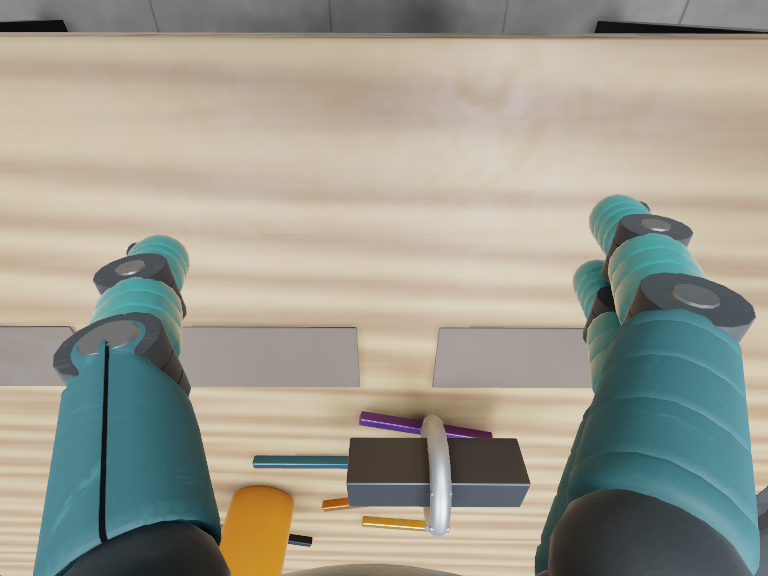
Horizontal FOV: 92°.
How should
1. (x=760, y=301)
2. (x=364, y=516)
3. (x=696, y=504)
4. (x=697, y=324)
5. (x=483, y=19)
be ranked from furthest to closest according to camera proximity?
(x=483, y=19) > (x=364, y=516) > (x=760, y=301) > (x=697, y=324) > (x=696, y=504)

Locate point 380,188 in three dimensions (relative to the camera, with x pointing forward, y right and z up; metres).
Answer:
(0.282, -0.003, 0.075)

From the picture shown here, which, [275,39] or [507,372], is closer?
[275,39]

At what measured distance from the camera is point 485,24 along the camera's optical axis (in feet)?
2.82

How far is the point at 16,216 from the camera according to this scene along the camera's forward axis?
29.7cm

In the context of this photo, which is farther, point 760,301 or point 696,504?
point 760,301

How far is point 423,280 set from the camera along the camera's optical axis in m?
0.33

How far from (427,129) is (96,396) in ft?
0.80

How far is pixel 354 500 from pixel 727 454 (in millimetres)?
400

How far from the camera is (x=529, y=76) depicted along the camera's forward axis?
238 mm

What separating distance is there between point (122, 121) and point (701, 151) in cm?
40.3

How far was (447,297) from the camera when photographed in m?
0.34

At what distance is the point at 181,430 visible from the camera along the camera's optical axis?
0.06 metres

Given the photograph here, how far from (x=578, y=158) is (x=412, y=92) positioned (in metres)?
0.13

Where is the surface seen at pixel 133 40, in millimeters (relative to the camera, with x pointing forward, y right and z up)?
(227, -152, 150)

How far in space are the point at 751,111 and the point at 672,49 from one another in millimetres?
77

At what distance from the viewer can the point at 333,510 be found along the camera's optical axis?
0.58m

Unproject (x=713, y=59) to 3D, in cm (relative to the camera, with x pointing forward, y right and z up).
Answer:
(23.2, 20.4, 14.1)

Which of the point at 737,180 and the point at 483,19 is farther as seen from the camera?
the point at 483,19

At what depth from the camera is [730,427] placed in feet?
0.15

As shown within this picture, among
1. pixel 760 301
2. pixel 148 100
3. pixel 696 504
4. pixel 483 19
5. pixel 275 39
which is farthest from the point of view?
pixel 483 19

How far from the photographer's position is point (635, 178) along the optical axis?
0.909ft

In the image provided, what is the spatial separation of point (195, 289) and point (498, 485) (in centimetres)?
34.1
